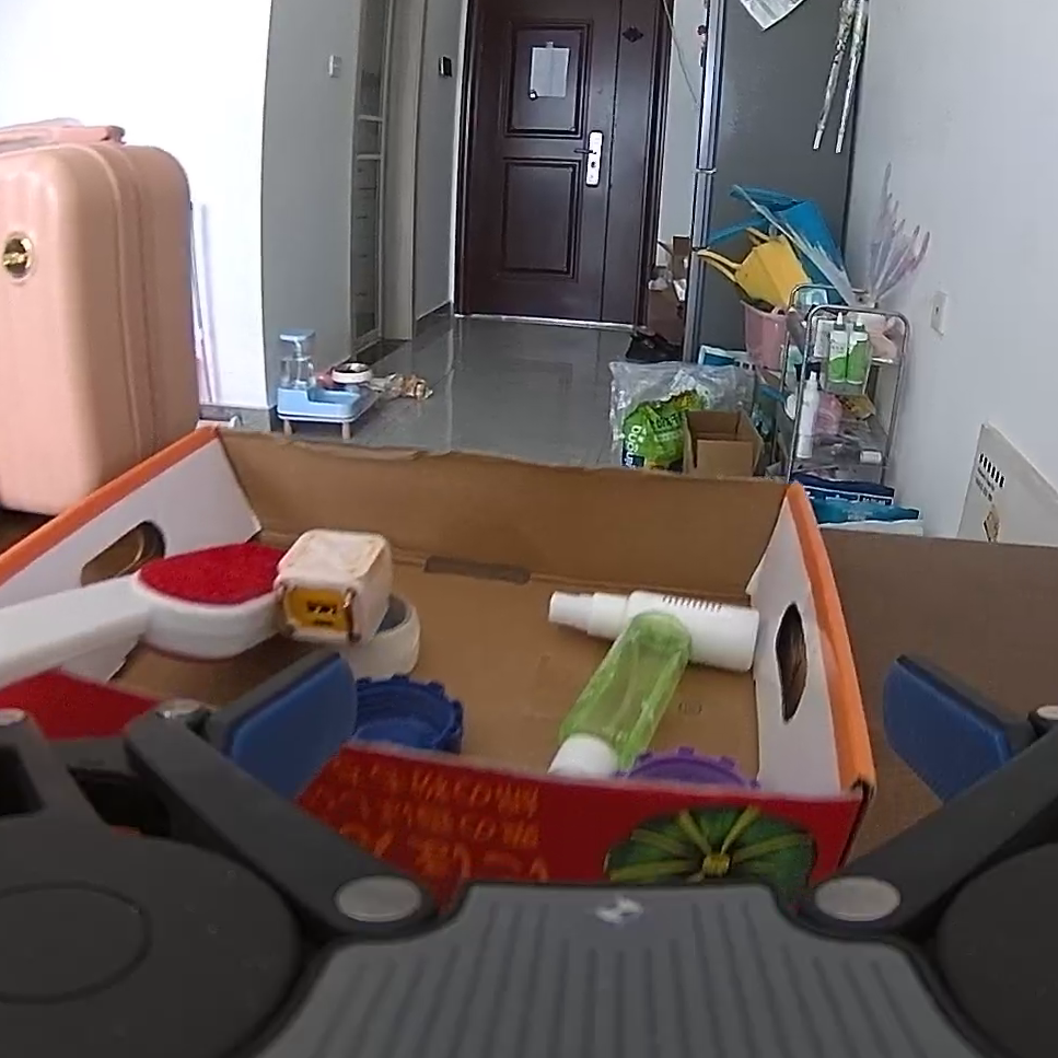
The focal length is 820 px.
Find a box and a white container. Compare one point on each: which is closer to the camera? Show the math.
Box: pixel (719, 441), depth ≈ 234.1 cm
White container: pixel (725, 634), depth ≈ 35.2 cm
Comparison: 35.2 < 234.1
Closer: white container
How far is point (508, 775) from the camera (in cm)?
19.9
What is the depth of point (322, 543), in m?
0.33
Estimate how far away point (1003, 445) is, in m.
1.24
